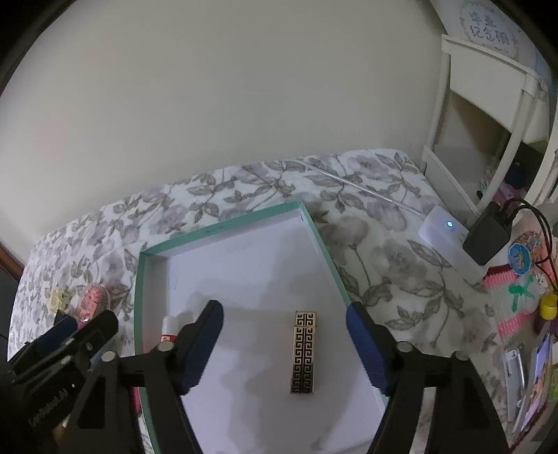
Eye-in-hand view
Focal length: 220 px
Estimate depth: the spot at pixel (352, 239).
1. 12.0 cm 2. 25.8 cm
2.
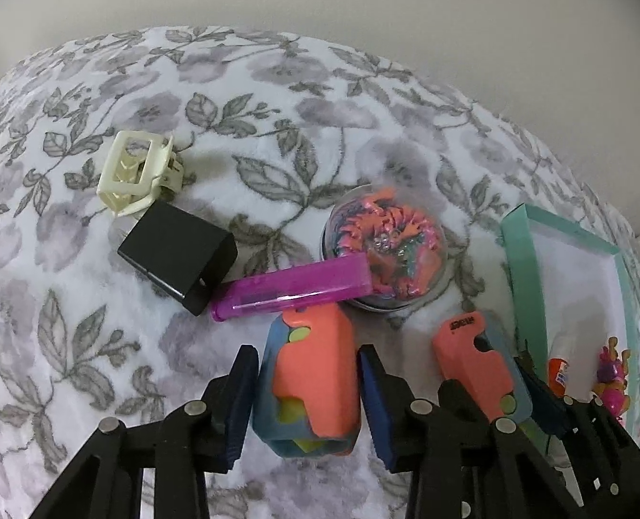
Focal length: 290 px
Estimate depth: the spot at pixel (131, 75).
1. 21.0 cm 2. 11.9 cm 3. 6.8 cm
1.
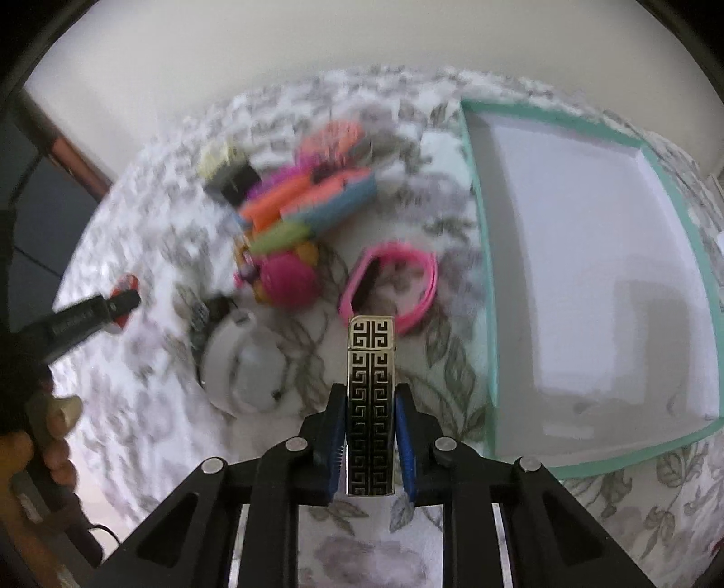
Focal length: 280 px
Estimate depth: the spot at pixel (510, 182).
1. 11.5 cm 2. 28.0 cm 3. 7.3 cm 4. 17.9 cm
4.
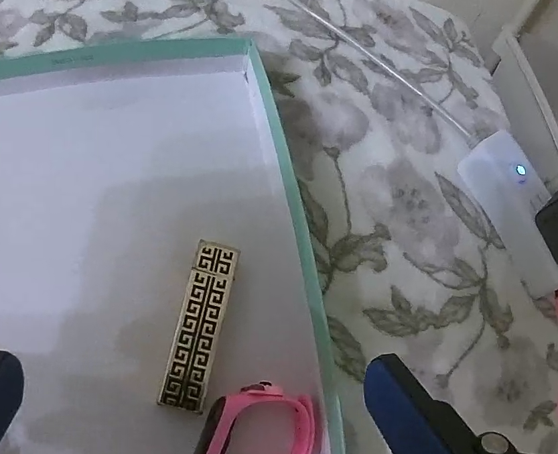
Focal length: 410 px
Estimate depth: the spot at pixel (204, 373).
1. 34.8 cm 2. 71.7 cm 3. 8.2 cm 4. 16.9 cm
4.
